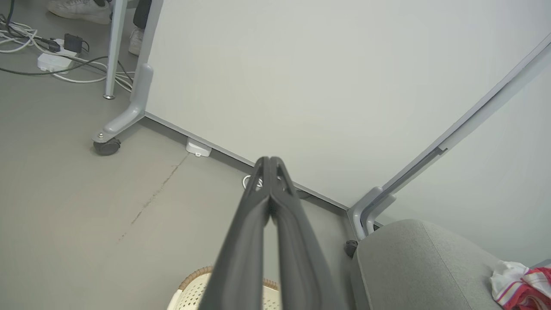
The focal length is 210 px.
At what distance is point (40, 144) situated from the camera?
548mm

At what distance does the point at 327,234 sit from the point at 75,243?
795 mm

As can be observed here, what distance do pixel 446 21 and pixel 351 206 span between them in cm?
73.6

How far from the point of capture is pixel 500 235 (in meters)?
0.980

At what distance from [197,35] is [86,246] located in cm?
59.9

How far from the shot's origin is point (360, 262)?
653 millimetres

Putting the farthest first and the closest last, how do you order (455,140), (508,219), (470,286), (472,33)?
(508,219) > (455,140) > (472,33) > (470,286)

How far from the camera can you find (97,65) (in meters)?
0.930

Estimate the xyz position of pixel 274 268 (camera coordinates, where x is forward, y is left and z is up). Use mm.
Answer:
(618, 3, -357)

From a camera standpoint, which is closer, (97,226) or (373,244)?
(97,226)

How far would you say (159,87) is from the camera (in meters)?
0.695

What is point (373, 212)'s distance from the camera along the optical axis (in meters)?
0.931

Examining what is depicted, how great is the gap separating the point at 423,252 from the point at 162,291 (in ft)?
2.055

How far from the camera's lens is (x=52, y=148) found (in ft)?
1.827

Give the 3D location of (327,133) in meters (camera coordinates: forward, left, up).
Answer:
(0.748, -0.187, 0.055)

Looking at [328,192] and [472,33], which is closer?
[472,33]

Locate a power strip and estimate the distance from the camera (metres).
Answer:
(54, 60), 0.781 metres

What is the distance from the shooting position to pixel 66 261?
0.404 m
